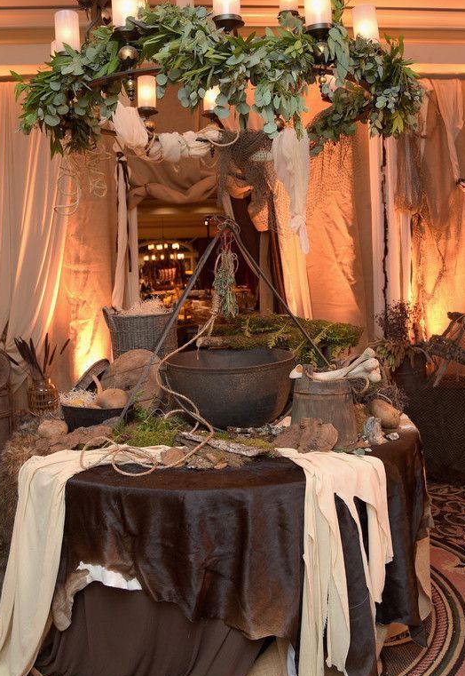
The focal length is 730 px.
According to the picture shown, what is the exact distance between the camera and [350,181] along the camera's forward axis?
23.4 feet

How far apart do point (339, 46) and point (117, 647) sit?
254 cm

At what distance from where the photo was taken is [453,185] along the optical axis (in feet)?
23.9

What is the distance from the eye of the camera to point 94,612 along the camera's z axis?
2.99m

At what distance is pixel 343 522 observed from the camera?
282 cm

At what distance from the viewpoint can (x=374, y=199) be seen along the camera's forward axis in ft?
24.0

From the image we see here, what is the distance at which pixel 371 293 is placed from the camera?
738cm

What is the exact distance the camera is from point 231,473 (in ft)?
9.56

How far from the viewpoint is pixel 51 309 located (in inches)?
258

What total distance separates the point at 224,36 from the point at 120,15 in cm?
44

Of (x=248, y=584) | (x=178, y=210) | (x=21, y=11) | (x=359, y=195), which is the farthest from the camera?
(x=178, y=210)

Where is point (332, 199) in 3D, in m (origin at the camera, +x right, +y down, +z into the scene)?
(0.97, -1.35, 7.06)

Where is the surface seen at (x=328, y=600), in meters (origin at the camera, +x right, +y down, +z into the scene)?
(0.36, 0.98, 2.78)

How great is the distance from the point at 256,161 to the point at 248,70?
3.25 ft

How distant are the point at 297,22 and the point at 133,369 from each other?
197cm

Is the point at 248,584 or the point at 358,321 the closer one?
the point at 248,584

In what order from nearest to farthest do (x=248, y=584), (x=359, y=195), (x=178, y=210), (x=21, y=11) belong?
(x=248, y=584), (x=21, y=11), (x=359, y=195), (x=178, y=210)

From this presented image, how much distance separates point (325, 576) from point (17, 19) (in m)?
5.57

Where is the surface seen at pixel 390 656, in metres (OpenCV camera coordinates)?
(0.68, 1.38, 3.25)

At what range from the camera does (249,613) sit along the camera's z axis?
2.73 m

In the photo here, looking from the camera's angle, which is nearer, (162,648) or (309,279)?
(162,648)

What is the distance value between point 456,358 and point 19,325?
12.7ft
